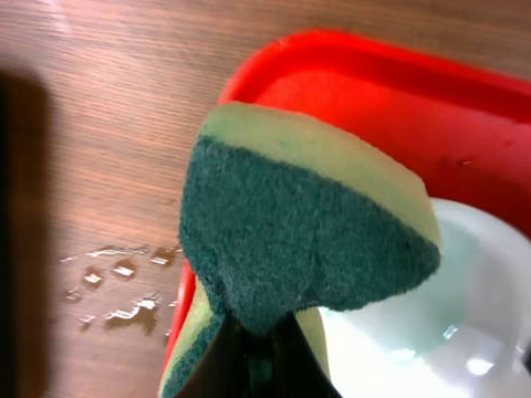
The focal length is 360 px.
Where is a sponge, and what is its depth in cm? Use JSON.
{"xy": [309, 226], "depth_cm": 7.9}
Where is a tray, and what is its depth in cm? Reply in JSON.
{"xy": [502, 139], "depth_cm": 17.5}
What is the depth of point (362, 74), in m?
0.169
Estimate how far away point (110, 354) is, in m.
0.229
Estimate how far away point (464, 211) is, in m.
0.180
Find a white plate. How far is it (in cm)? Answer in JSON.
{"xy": [434, 343], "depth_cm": 20.4}
